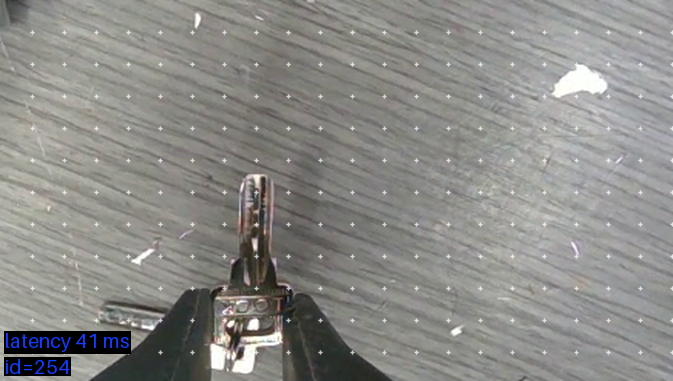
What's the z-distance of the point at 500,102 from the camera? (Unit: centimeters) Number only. 15.1
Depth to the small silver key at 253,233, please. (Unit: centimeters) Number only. 13.9
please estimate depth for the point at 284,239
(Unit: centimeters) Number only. 15.9
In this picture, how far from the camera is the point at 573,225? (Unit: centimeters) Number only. 15.8
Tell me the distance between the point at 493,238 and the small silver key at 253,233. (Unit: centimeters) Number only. 5.7
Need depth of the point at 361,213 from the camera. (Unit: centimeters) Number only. 15.7
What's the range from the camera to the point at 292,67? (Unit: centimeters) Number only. 14.8
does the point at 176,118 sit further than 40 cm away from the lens no
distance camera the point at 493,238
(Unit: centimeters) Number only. 15.9
